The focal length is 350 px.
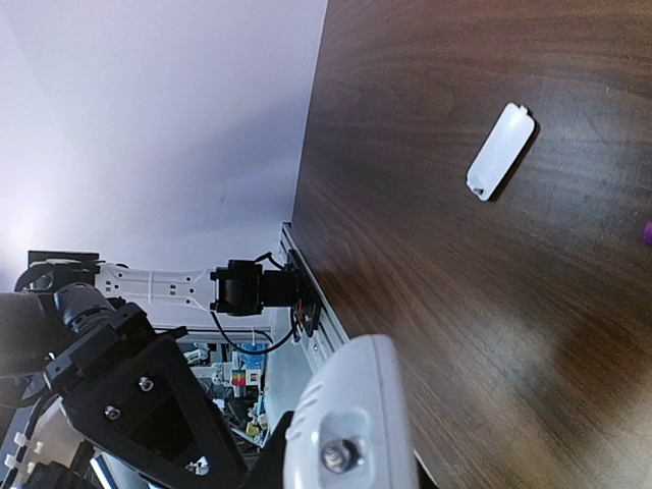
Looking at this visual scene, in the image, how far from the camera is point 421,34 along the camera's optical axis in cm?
26.9

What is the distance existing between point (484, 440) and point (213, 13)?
0.76 meters

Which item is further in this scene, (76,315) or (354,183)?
(354,183)

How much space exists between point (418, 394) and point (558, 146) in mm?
212

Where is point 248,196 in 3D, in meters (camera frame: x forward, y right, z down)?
(0.703, -0.172, -0.097)

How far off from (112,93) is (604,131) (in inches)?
29.24

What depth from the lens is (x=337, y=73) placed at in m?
0.48

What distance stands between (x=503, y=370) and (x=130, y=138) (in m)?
0.71

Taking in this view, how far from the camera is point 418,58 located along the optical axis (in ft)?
0.90

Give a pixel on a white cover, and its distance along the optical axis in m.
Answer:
[502, 151], 0.184 m

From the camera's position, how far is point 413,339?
0.27 metres

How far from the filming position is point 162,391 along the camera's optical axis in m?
0.13

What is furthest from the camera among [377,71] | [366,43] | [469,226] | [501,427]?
[366,43]

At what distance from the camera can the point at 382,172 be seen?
0.34 metres

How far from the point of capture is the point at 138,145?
600 mm

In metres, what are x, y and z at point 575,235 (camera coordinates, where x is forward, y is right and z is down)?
(0.140, 0.120, -0.003)

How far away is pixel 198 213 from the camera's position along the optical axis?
0.69 metres

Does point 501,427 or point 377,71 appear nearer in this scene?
point 501,427
